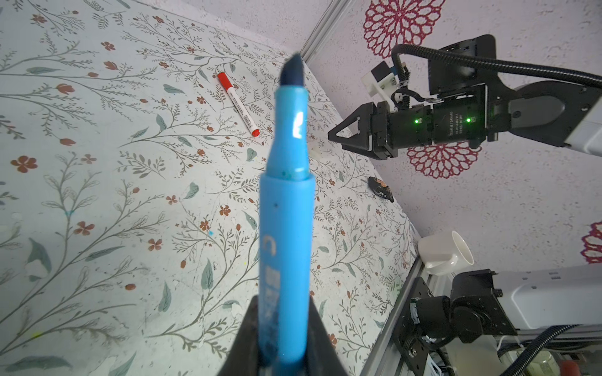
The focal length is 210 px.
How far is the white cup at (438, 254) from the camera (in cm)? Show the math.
Physical size ~ 11.5 cm
Opposite edges: (421, 259), (467, 246)
Size in the image = sqrt((467 - 421)**2 + (259 - 246)**2) = 48 px
Depth = focal length * physical size / size in the image = 210 * 11.5 / 48 = 50.3 cm
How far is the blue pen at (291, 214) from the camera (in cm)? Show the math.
Physical size ~ 1.4 cm
Opposite edges: (259, 213), (312, 215)
Size in the image = sqrt((312 - 259)**2 + (215 - 213)**2) = 53 px
Depth = focal length * physical size / size in the image = 210 * 1.4 / 53 = 5.5 cm
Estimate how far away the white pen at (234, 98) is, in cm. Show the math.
Physical size ~ 14.8 cm
Opposite edges: (219, 73), (257, 136)
Size in the image = sqrt((257 - 219)**2 + (136 - 73)**2) = 74 px
Depth = focal length * physical size / size in the image = 210 * 14.8 / 74 = 42.0 cm
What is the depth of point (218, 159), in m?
0.33
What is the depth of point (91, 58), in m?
0.29
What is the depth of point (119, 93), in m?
0.29
